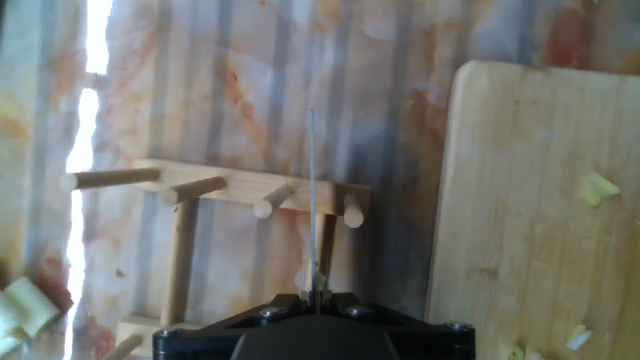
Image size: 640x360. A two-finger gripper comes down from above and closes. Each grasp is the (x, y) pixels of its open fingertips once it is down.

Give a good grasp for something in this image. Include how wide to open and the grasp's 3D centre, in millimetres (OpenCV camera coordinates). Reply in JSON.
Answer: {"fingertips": [[179, 157], [179, 221]], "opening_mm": 37, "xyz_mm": [-84, 8, 265]}

